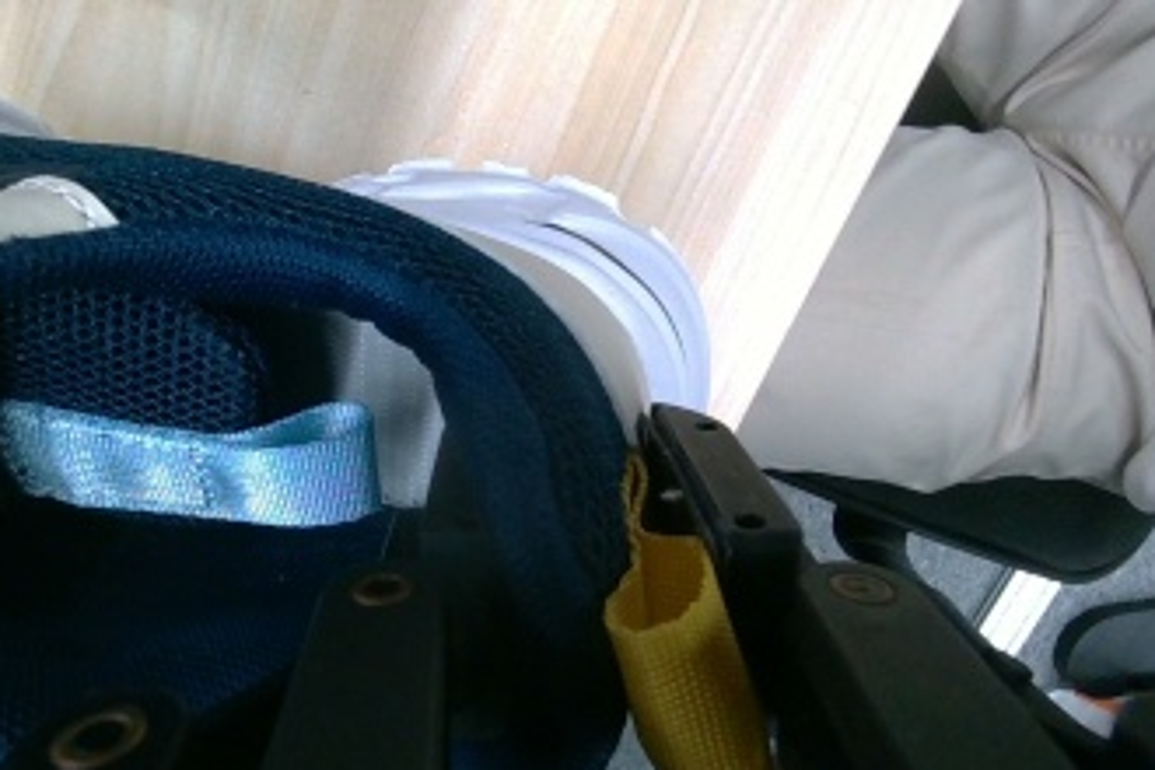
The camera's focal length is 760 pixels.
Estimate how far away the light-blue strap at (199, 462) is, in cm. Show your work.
Physical span ≈ 4.9 cm
Edges: (4, 460), (372, 464)
Apparent span = sqrt((372 - 4)^2 + (464 - 460)^2) = 368 px
Depth = focal length * physical span / apparent span = 760 * 4.9 / 368 = 10.1 cm
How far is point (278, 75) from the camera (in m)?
0.245
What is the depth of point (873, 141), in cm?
26.9
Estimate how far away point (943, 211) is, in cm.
37.0
